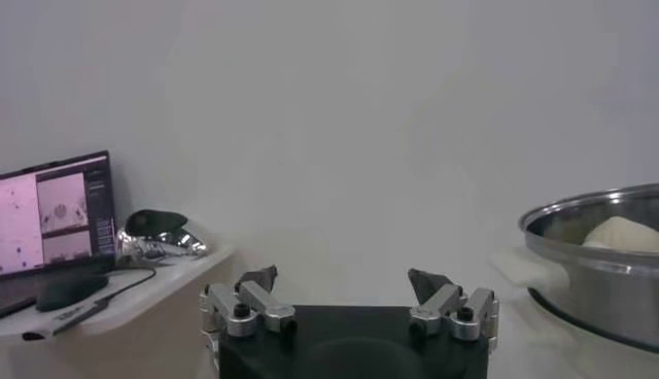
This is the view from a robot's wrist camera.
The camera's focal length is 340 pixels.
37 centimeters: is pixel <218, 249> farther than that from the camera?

Yes

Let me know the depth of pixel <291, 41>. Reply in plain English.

Roughly 69.3 centimeters.

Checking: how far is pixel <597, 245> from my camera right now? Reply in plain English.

Close to 39.3 centimeters.

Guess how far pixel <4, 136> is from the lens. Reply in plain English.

I'd estimate 82.4 centimeters.

